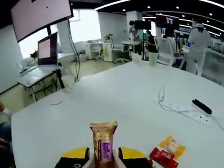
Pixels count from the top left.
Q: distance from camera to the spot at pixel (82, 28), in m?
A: approximately 4.431 meters
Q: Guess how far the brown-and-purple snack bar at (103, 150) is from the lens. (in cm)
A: approximately 10.7 centimeters
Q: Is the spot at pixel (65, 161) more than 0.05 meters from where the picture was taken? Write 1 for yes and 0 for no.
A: 1
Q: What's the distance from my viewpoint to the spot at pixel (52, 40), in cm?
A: approximately 60.7 centimeters
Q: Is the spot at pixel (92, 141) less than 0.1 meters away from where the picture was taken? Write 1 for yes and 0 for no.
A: 0
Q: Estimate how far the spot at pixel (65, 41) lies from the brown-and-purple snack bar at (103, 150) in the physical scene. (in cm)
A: approximately 482.9 centimeters
